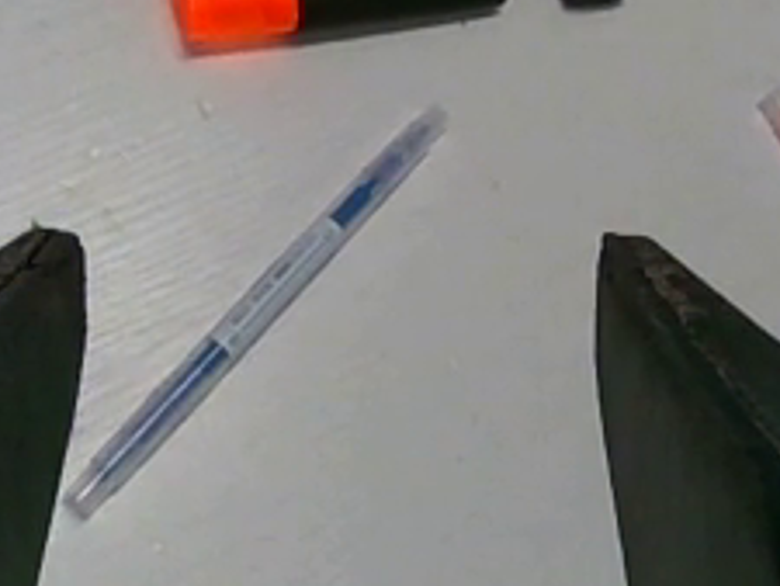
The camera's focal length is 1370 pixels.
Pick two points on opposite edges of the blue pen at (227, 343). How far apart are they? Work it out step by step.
Physical size ~ 15.4 cm
Edge pixels: (73, 511), (439, 113)
Size in the image = sqrt((439 - 73)**2 + (511 - 113)**2) = 541 px
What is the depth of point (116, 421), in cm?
34.5
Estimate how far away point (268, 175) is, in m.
0.387
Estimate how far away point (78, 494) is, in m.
0.332
